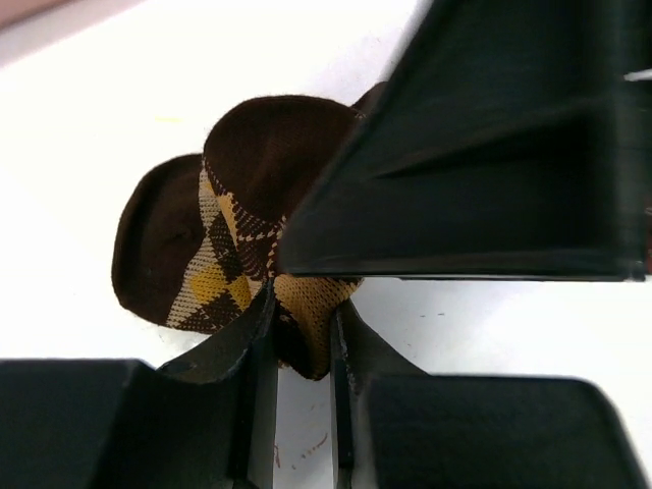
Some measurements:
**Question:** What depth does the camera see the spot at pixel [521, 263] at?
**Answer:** About 6.4 cm.

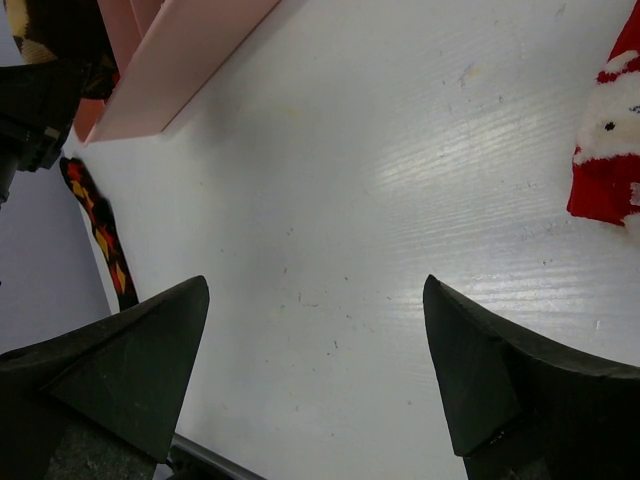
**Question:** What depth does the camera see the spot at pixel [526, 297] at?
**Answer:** About 21.2 cm.

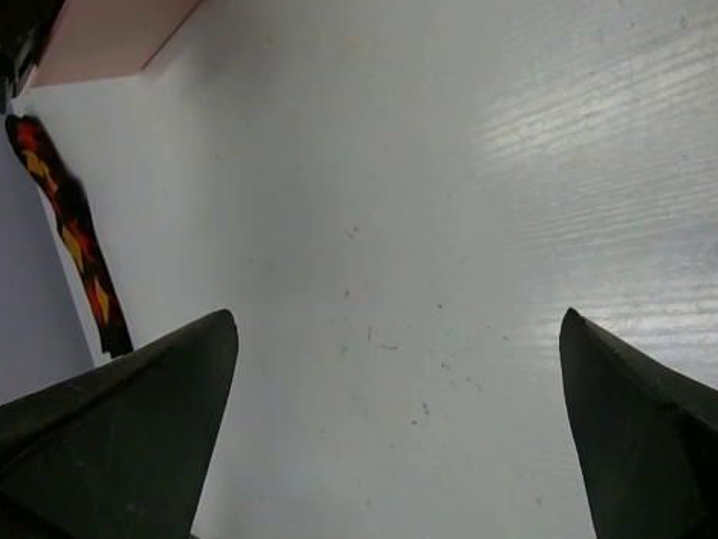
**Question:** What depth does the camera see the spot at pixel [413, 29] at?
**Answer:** About 26.1 cm.

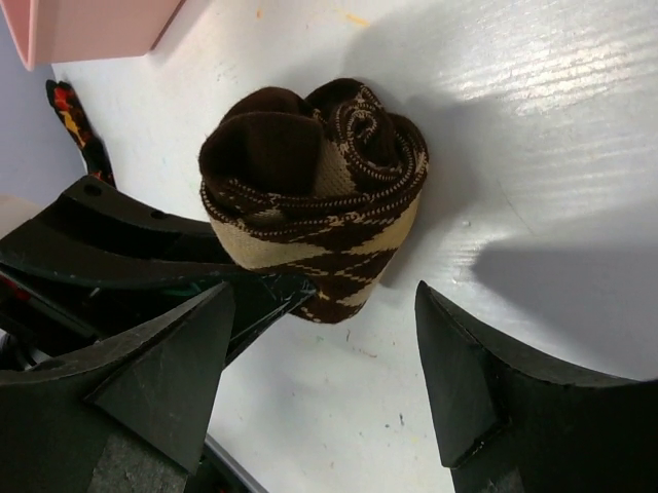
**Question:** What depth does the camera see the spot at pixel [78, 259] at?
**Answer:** About 15.8 cm.

